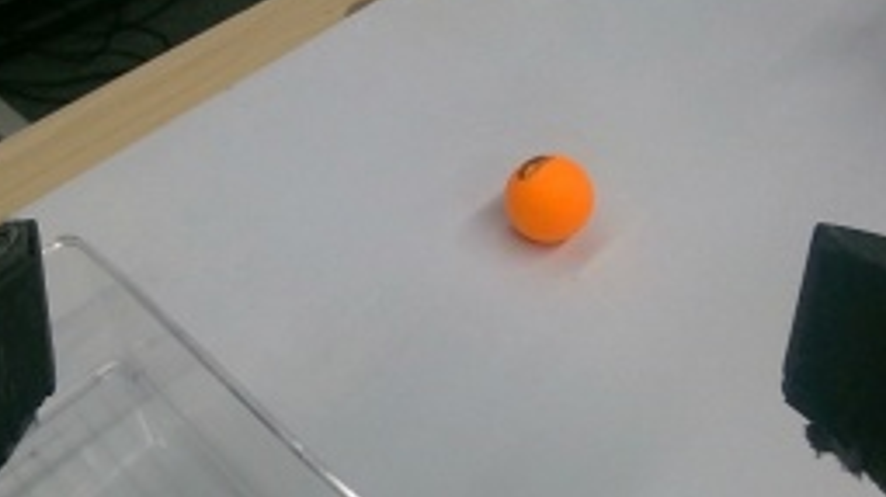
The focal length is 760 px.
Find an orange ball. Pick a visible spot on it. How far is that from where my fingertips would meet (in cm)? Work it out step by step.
Where the fingertips would meet: at (415, 248), depth ≈ 11.4 cm
Orange ball: at (547, 189), depth ≈ 33.9 cm
Forward = object depth − fingertip depth = 33.9 − 11.4 = 22.5 cm
Right of the fingertips ≈ 7.8 cm
Down from the fingertips ≈ -1.2 cm
Total distance = √(forward² + right² + down²) = √(22.5² + 7.8² + (-1.2)²) = 23.8 cm
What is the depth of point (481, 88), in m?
0.468
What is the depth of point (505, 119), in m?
0.443
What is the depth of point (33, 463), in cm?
30.0
